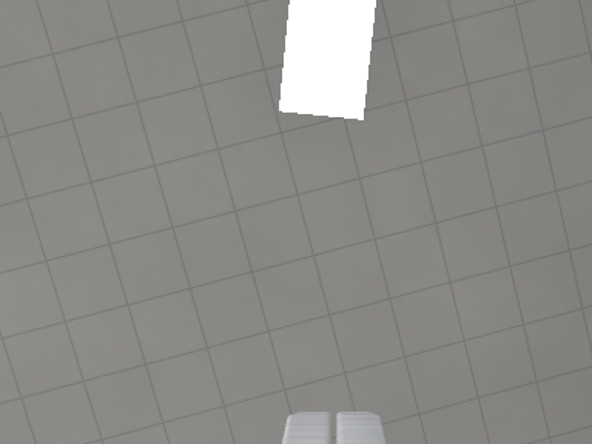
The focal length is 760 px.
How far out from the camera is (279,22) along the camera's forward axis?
0.940ft

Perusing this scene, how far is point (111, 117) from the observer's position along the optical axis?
0.292 meters

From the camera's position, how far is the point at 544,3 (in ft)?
0.941

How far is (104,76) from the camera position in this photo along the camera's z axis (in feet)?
0.949

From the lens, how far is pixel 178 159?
29.6 cm

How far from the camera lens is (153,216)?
0.982 feet

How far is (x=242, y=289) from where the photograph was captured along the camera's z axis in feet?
1.001

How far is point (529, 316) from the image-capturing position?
0.309m
